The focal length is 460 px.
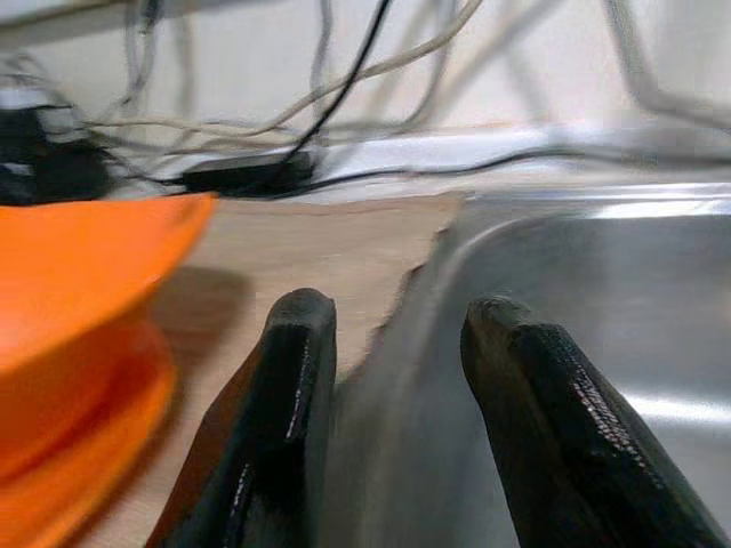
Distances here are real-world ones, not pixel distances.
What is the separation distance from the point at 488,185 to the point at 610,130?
0.114m

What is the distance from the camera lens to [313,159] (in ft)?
1.494

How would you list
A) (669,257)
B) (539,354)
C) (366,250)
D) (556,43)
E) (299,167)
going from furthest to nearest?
(299,167) → (556,43) → (669,257) → (366,250) → (539,354)

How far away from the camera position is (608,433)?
0.060 meters

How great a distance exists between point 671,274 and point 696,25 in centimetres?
19.0

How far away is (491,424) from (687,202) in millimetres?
300

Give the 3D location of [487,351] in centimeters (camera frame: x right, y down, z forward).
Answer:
(2.3, 1.6, 8.6)

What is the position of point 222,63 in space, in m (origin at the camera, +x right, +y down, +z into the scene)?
(-0.149, -0.212, 0.471)

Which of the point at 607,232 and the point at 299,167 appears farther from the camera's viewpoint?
the point at 299,167

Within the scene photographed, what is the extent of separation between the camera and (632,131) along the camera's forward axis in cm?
37.6

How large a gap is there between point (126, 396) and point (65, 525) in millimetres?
44

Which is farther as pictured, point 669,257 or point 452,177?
point 452,177

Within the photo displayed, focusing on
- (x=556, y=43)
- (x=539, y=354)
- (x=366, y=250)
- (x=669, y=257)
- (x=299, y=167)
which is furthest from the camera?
(x=299, y=167)

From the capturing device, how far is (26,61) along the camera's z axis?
1.840ft

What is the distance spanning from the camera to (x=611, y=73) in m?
0.371

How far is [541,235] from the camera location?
31.5 cm

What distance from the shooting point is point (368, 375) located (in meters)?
0.177

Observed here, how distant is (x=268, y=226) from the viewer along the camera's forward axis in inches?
13.98

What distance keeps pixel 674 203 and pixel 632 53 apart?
138 mm

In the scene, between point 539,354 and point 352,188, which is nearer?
point 539,354

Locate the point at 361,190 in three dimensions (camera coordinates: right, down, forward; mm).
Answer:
(-4, -72, 426)

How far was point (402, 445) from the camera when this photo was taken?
0.166m
